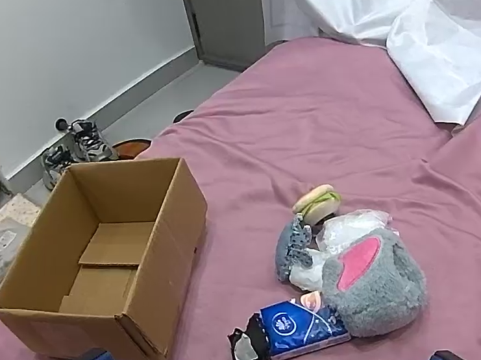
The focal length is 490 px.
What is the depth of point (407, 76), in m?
0.671
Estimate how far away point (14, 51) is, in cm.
126.0
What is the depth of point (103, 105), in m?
1.599
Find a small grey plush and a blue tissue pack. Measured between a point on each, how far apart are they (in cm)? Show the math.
Small grey plush: pixel (380, 296), depth ≈ 36.6 cm
Blue tissue pack: pixel (296, 331), depth ≈ 40.7 cm
Gap across the image ≈ 7.1 cm
Depth gap = 40.7 - 36.6 = 4.1 cm
Straight-line distance = √(gap across the image² + depth gap²) = √(7.1² + 4.1²) = 8.2 cm
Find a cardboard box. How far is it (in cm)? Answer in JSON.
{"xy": [98, 272], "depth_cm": 52.6}
